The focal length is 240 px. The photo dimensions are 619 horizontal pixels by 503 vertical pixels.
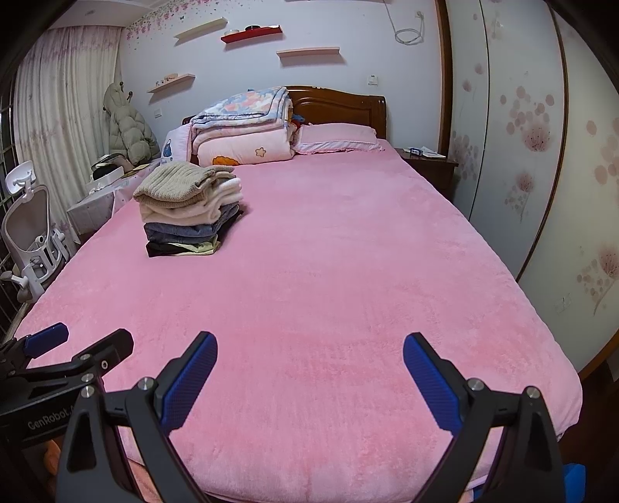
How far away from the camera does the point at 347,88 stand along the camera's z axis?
152.5 centimetres

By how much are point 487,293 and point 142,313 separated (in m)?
0.757

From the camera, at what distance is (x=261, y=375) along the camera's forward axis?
313 millimetres

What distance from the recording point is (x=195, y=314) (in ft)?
1.357

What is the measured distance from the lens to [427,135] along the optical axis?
1705 millimetres

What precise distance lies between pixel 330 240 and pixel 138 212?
39.00 inches

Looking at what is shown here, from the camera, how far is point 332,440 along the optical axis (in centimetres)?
23.3

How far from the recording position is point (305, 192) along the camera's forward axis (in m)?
0.898

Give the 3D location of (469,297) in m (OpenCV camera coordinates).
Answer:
(0.328, 0.064, 0.407)

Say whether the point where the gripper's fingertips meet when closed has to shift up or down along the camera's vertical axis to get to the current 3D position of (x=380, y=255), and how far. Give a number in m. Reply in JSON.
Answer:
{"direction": "up", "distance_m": 0.064}

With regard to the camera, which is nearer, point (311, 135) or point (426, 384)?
point (426, 384)

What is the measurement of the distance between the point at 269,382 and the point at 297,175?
0.981m

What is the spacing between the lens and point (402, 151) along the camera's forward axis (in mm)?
1647

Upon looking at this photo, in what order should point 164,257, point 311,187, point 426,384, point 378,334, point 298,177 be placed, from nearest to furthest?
point 426,384 → point 378,334 → point 164,257 → point 311,187 → point 298,177

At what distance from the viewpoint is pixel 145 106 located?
1.521m

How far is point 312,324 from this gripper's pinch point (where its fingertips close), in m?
0.269

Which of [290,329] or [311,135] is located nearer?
[290,329]

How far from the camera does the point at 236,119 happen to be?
1.175 m

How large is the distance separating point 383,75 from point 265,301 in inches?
80.79

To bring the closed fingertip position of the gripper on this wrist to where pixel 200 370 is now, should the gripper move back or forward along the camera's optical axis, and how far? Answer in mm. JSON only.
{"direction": "back", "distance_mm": 41}

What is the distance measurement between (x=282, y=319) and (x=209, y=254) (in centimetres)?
31.5

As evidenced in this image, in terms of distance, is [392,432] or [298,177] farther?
[298,177]

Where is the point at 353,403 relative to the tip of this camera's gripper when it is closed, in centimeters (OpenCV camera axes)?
(5.5, 14.3, 14.1)

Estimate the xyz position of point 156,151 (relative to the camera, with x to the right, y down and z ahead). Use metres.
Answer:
(-1.435, -1.081, 1.668)

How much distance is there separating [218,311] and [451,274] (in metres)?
0.503

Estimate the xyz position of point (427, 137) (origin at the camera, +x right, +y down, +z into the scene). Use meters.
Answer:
(1.062, -1.168, 1.719)

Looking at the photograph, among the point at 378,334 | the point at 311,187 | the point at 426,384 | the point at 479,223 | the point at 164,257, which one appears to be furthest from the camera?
the point at 479,223
